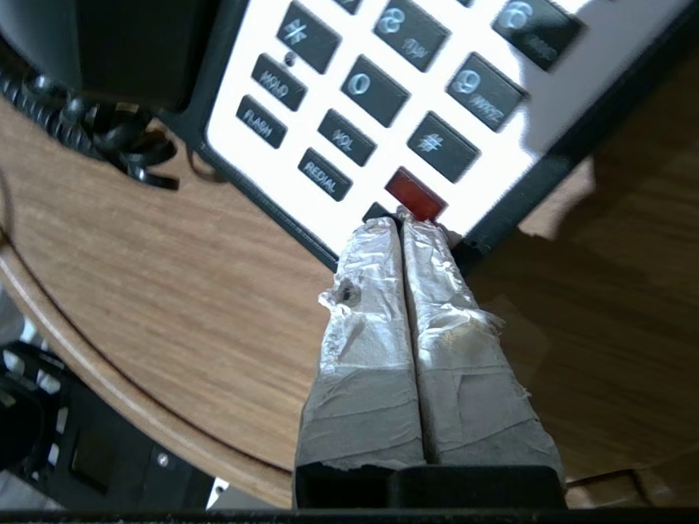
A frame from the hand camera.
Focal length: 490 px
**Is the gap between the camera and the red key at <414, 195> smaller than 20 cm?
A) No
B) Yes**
B

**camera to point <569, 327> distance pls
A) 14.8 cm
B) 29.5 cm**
A

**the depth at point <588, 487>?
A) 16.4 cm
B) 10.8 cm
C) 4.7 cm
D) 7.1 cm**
A

